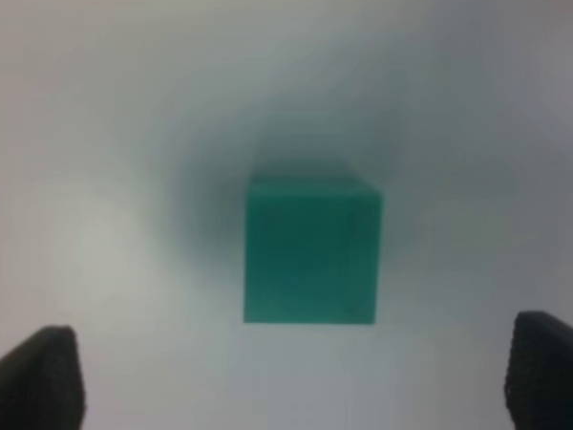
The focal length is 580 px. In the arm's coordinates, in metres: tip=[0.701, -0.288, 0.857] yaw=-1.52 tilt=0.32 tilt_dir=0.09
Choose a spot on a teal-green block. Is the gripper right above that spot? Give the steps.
Teal-green block: pixel (312, 250)
Where the gripper would land: (270, 263)
Offset right in the picture ≈ 0.012 m
Offset up in the picture ≈ 0.011 m
Picture right, in the arm's axes = (cos(yaw), sin(yaw)) = (cos(-1.52), sin(-1.52)) = (0.051, -0.999)
Picture up, in the arm's axes = (-sin(yaw), cos(yaw)) = (0.999, 0.051)
Move = offset right × picture right + offset up × picture up = 0.012 × (0.051, -0.999) + 0.011 × (0.999, 0.051) = (0.012, -0.011) m
Goal = tip + move = (0.701, -0.288) + (0.012, -0.011) = (0.713, -0.299) m
Distance to move = √(0.012² + (-0.011)²) = 0.016 m
Lined up (within 0.02 m)? 0.016 < 0.02, so yes
